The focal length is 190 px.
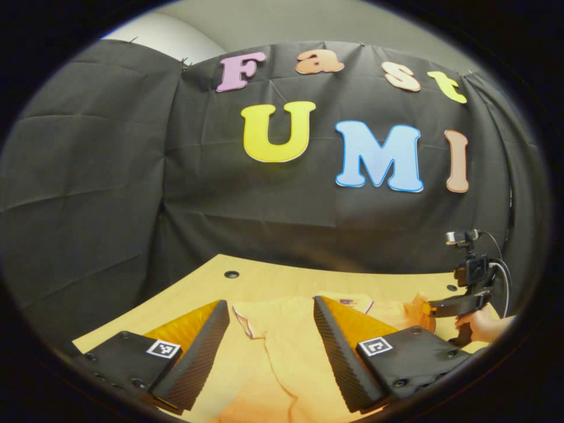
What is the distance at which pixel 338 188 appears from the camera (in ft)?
2.448

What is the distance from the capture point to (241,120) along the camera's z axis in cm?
85.6

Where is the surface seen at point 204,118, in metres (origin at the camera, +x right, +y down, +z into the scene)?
(-0.434, -0.616, 0.894)

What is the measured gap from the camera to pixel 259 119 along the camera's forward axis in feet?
2.685

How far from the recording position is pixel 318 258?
0.777 m

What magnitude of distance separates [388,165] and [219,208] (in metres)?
0.798

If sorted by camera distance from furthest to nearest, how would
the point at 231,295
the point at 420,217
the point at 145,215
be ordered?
the point at 145,215, the point at 420,217, the point at 231,295

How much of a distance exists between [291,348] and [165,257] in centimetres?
103.1

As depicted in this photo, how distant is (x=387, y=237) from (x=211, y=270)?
2.423 ft

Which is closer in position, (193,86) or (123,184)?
(123,184)

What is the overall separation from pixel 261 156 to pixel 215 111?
1.492 feet

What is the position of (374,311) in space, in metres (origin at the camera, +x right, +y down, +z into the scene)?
(0.281, 0.330, 0.435)

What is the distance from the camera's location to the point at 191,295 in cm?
48.6

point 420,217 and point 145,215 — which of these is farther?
point 145,215

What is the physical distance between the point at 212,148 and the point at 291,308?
89.6cm

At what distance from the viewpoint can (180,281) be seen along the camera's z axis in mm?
553

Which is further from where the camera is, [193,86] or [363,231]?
[193,86]

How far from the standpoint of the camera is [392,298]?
0.488 meters

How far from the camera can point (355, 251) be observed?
2.391 feet

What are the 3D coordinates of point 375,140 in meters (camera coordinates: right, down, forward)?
(0.399, -0.345, 0.677)

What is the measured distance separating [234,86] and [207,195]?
0.765 m

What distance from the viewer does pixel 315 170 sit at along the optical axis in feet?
2.553

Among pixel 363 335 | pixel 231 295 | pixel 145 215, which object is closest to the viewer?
pixel 363 335
